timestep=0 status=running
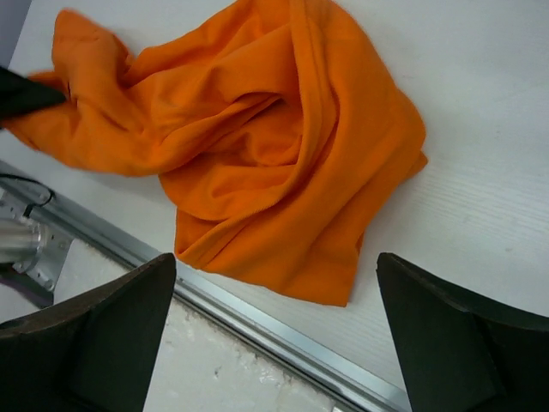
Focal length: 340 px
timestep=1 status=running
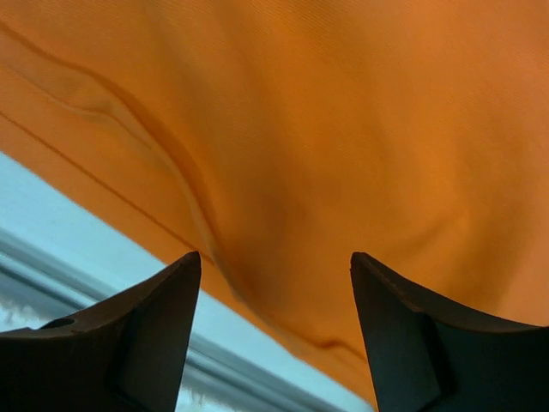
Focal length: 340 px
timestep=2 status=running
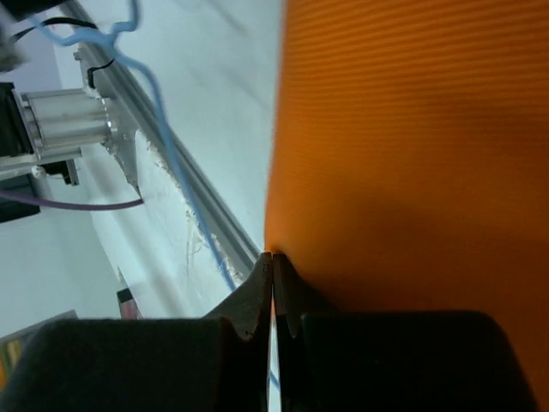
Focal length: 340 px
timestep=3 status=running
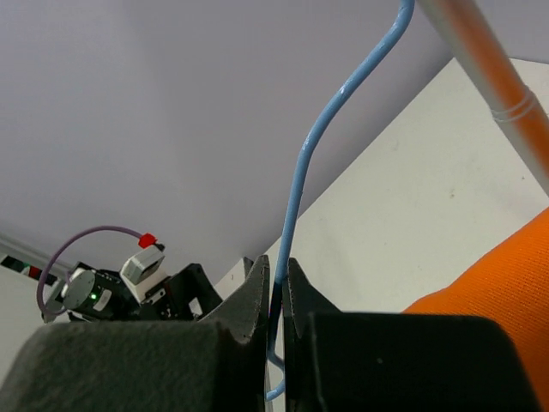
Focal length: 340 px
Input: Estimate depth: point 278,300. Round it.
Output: 10 centimetres.
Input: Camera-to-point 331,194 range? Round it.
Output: 81 centimetres.
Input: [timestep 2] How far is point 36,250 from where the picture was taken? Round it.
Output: 238 centimetres.
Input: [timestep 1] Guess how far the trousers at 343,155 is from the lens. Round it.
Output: 18 centimetres.
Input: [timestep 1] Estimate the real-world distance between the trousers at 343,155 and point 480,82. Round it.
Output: 8 centimetres.
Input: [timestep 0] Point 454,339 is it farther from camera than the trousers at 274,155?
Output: Nope.
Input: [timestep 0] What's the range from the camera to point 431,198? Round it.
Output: 29 centimetres.
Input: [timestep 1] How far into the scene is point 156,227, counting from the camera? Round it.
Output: 19 centimetres.
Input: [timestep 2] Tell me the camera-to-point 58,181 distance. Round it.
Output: 281 centimetres.
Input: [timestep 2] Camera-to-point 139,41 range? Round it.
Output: 27 centimetres.
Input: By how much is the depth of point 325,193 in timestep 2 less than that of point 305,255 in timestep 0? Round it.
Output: 17 centimetres.
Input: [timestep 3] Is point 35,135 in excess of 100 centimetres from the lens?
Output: Nope.
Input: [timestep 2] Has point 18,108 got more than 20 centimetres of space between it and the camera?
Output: Yep.
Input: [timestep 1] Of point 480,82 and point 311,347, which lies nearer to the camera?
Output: Point 480,82.
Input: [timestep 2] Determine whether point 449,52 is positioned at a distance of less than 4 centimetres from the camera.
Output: Nope.
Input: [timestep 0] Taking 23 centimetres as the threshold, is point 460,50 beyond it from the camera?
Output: Yep.
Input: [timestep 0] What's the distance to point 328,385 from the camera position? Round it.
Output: 31 centimetres.
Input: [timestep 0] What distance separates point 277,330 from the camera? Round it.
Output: 34 centimetres.
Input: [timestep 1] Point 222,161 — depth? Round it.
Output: 18 centimetres.
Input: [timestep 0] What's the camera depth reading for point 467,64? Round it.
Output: 30 centimetres.
